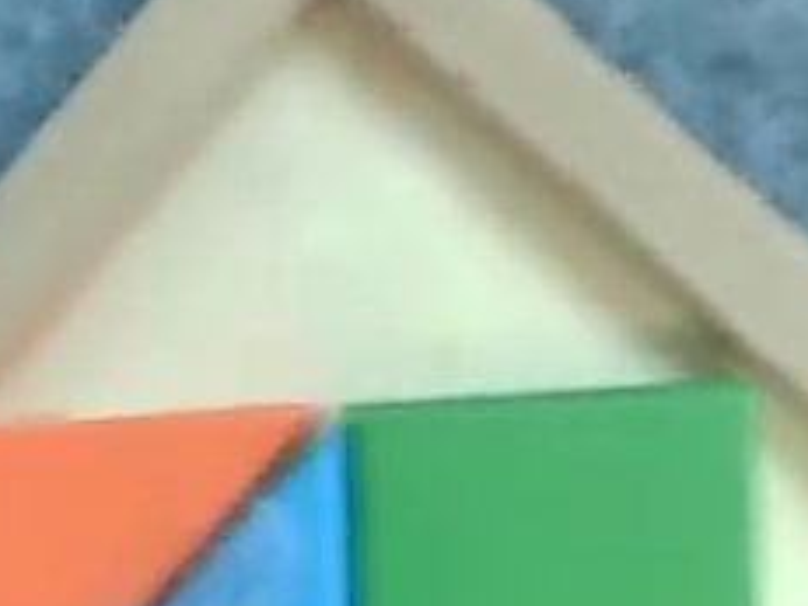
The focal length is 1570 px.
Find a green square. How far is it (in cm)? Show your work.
Pixel: (550, 544)
Edge pixels: (358, 598), (749, 582)
Size in pixels = √((749 - 358)² + (598 - 582)²) = 391 px
Real size ≈ 3.4 cm
Distance from the camera = focal length · real size / size in pixels = 1570 · 3.4 / 391 = 13.7 cm
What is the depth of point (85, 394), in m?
0.145
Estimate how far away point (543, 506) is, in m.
0.137
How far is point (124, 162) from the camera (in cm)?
13.9
